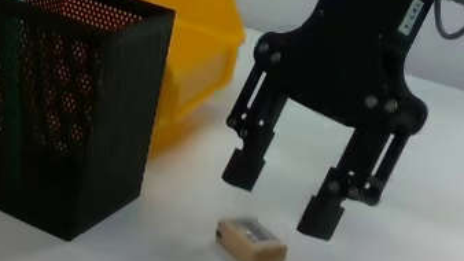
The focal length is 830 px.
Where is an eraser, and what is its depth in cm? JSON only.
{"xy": [251, 241], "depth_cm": 41.2}
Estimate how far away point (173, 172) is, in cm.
50.8
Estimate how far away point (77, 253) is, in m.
0.400
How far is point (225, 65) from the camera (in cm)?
59.2
